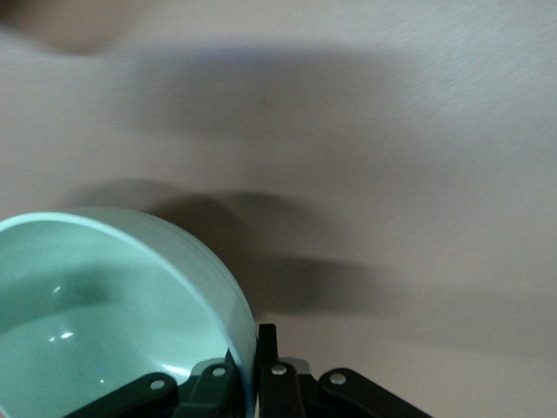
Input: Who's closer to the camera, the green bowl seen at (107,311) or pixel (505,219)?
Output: pixel (505,219)
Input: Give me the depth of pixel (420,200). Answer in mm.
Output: 149
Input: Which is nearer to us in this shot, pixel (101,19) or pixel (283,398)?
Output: pixel (283,398)
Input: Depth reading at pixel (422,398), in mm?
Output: 185
